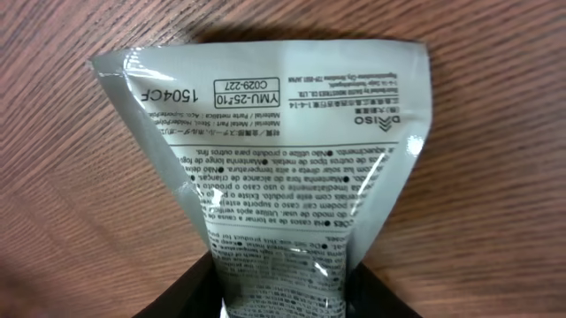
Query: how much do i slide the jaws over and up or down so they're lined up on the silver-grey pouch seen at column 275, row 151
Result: 0.0 inches to the left; 1.8 inches up
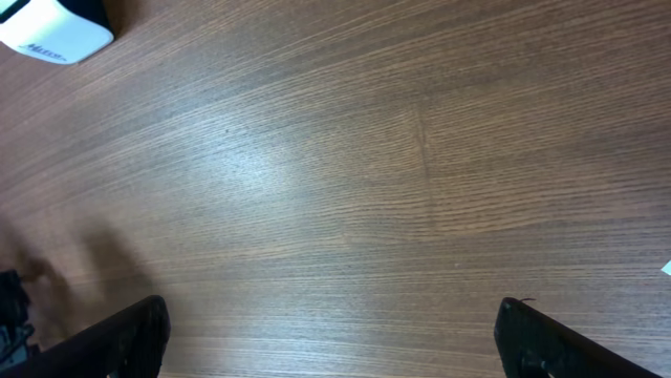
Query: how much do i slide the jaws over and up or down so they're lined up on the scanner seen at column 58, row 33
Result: 9.9 inches to the left; 2.8 inches up
